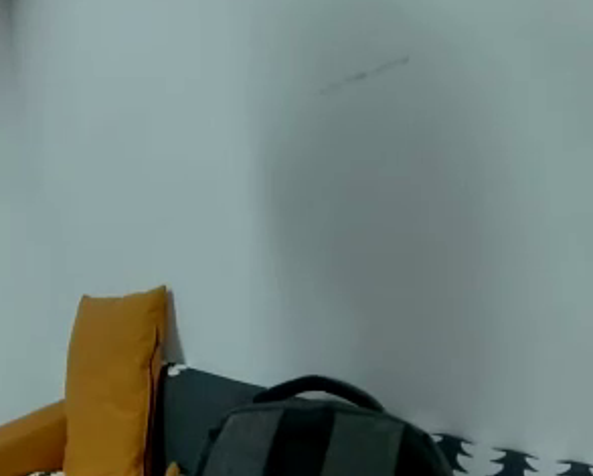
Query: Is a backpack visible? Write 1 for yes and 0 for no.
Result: 1
